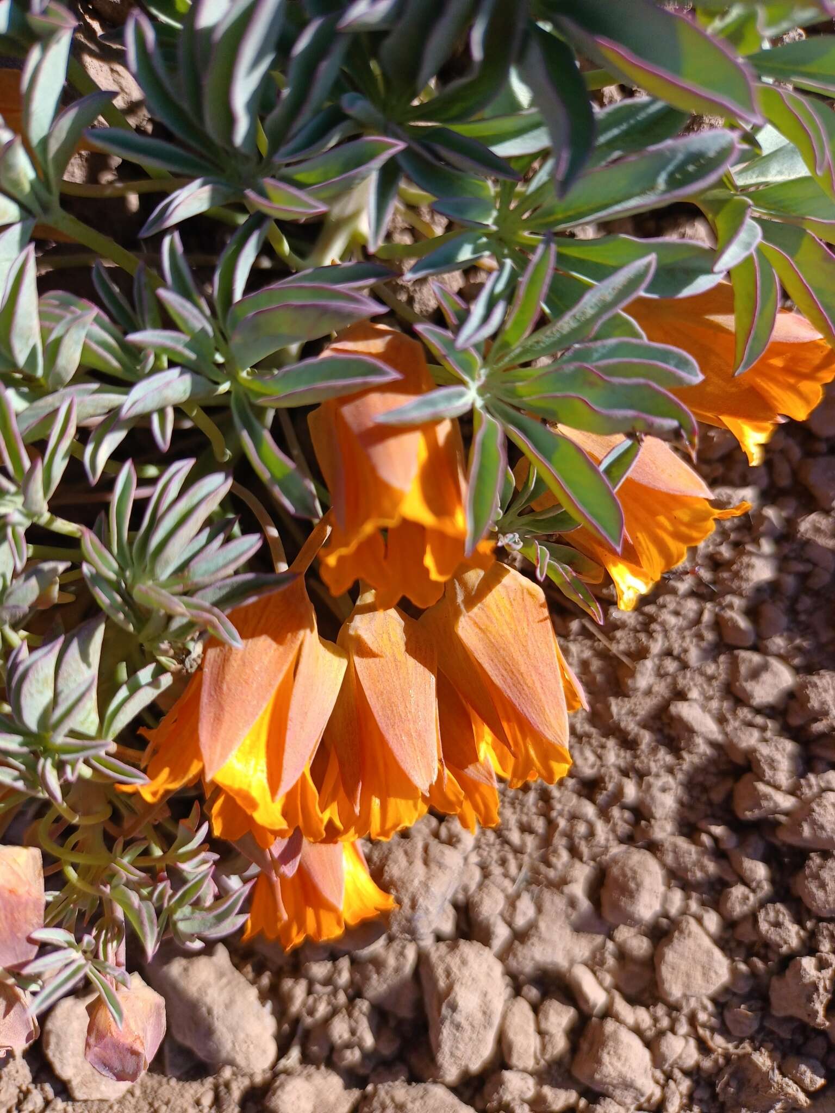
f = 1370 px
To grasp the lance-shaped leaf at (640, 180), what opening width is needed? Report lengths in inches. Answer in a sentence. The span of the lance-shaped leaf at (640, 180) from edge to edge is 0.3 in.
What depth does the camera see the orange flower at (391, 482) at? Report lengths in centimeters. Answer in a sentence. From the viewpoint of this photo, the orange flower at (391, 482) is 18.5 cm away.
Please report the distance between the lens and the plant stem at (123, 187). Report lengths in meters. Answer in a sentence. The distance between the lens and the plant stem at (123, 187) is 0.222 m.
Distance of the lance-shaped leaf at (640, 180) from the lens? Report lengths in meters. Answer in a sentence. From the viewpoint of this photo, the lance-shaped leaf at (640, 180) is 0.186 m away.
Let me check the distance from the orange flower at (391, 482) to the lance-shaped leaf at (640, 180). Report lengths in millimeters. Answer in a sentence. Between the orange flower at (391, 482) and the lance-shaped leaf at (640, 180), the distance is 53 mm.
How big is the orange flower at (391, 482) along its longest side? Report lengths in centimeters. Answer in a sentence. Physically, the orange flower at (391, 482) is about 4.0 cm in length.
